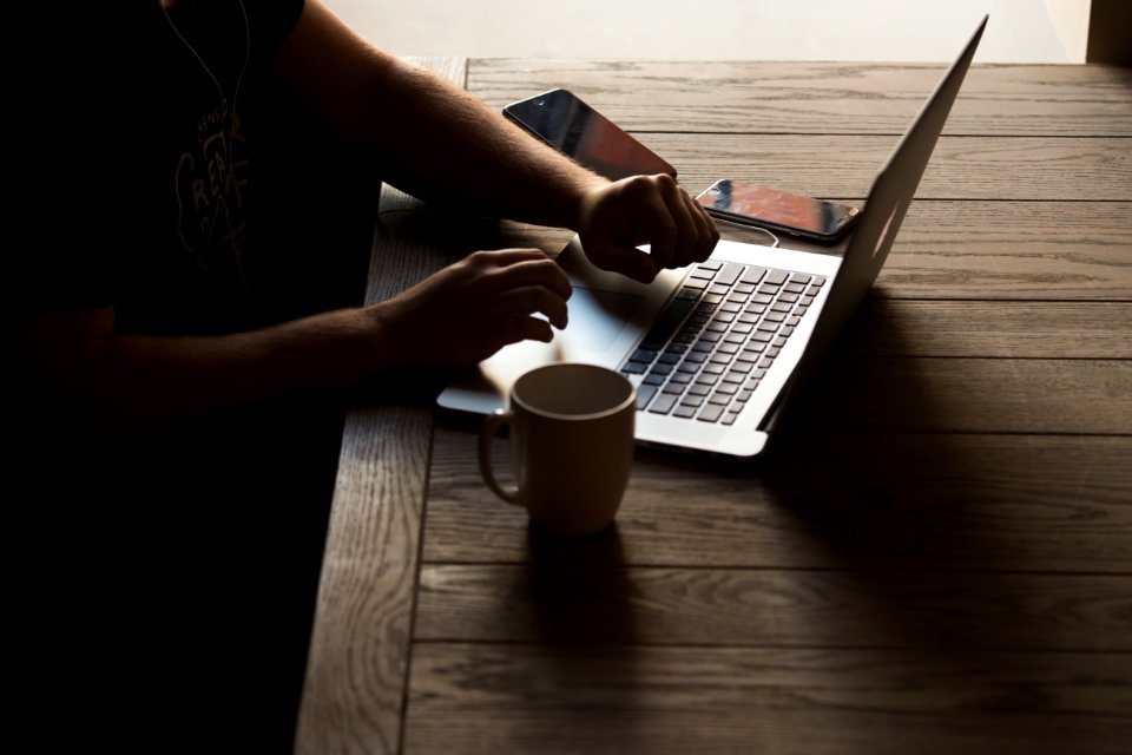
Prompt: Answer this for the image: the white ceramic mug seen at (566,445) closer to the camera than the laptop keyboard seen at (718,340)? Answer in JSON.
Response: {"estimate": true}

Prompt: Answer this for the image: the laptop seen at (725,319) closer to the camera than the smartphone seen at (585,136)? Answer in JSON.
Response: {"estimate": true}

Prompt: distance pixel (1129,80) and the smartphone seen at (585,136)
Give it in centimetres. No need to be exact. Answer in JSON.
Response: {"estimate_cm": 57}

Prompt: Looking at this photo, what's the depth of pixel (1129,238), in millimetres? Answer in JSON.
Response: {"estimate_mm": 1531}

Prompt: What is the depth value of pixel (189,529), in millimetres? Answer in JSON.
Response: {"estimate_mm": 1346}

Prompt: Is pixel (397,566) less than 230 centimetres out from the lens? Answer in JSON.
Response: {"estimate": true}

